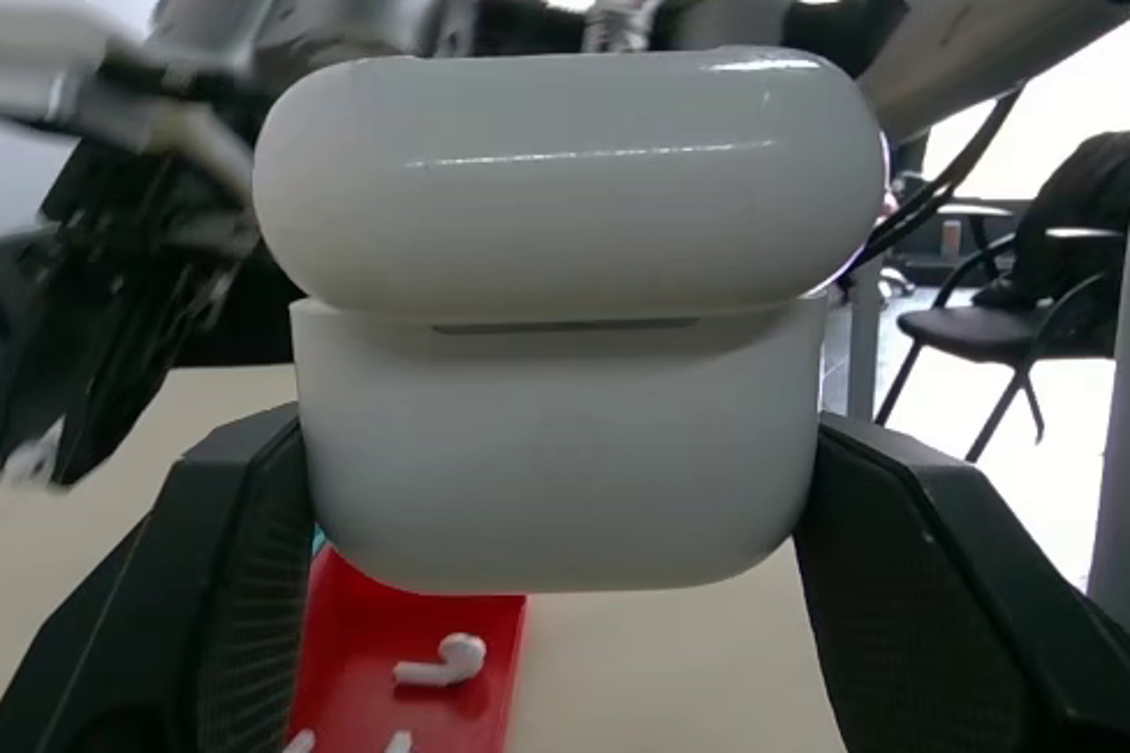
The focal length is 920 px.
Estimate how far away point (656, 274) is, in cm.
7.6
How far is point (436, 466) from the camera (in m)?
0.086
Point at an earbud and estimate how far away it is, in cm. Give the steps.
Location: (464, 652)
Edges: (411, 685), (483, 643)
Span in the image = sqrt((483 - 411)^2 + (685 - 643)^2) = 83 px
True span ≈ 3.0 cm
Depth = focal length * true span / span in the image = 920 * 3.0 / 83 = 33.3 cm
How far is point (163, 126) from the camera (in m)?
0.227
